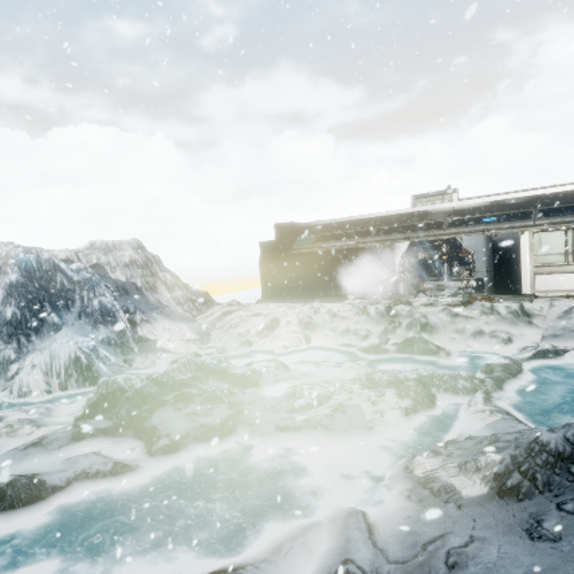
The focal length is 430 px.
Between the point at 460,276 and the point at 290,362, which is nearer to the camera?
the point at 290,362

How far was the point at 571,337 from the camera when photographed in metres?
14.9

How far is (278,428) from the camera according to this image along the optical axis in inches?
379

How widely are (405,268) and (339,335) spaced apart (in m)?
6.32

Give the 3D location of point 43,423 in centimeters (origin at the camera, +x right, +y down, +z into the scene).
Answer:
(-656, 368, 1085)

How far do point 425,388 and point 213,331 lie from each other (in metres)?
12.0

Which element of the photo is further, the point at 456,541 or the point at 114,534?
the point at 114,534

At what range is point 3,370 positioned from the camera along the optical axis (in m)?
15.2

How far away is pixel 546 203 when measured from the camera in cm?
2063

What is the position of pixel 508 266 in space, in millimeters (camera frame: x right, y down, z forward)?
(9531, -842, 19759)

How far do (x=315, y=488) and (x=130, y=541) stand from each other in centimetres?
318

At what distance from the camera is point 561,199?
2044 cm

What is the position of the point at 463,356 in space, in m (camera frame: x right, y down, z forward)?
(5.85, 2.37, 15.05)

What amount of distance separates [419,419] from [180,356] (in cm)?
1007

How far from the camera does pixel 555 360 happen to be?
44.7 ft

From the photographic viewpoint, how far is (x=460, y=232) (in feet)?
68.7

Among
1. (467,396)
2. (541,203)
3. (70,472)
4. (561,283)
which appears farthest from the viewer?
(541,203)

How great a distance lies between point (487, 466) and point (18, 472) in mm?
8777

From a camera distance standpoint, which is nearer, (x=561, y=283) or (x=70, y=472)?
(x=70, y=472)

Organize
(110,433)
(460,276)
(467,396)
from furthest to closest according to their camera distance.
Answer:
(460,276) → (467,396) → (110,433)

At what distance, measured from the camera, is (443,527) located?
5.95 metres

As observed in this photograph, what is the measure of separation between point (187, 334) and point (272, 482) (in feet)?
41.5

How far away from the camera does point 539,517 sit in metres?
5.53
